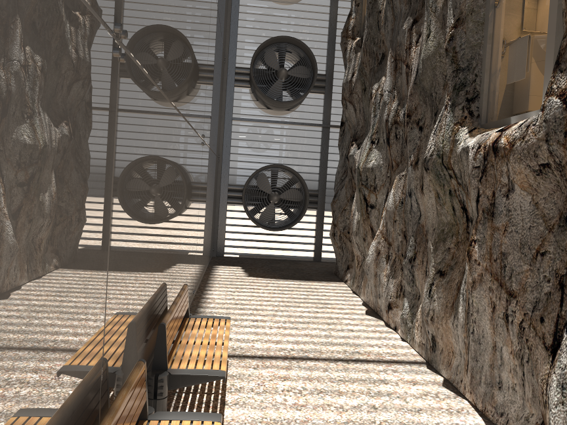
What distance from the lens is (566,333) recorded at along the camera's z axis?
3.83 metres

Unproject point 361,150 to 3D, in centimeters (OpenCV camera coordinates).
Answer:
(145, -115, 1070)

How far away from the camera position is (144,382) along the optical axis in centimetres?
344

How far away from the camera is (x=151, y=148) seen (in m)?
4.09

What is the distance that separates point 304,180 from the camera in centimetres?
1392

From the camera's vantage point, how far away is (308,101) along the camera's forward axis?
1532cm

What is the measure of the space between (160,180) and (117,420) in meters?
2.26

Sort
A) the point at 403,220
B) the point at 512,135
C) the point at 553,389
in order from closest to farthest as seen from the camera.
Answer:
the point at 553,389 → the point at 512,135 → the point at 403,220

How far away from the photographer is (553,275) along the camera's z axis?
4.14 meters

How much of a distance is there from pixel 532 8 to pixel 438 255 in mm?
2712

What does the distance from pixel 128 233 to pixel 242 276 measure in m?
8.74

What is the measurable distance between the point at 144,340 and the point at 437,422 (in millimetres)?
2497

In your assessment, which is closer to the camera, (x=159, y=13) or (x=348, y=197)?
(x=159, y=13)

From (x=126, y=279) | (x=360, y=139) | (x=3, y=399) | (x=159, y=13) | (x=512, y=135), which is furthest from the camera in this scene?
(x=360, y=139)

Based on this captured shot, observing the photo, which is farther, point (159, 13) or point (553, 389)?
point (159, 13)

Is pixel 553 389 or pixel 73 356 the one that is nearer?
pixel 73 356

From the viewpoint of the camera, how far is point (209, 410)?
15.8ft

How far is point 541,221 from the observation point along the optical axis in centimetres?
434

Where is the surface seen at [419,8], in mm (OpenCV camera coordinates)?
(1880, -2822, 7956)

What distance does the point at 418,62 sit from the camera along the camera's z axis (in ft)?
24.5

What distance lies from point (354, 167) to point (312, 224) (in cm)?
428

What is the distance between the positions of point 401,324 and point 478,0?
402cm

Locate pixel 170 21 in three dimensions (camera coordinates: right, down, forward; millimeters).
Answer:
(-890, -1506, 4592)
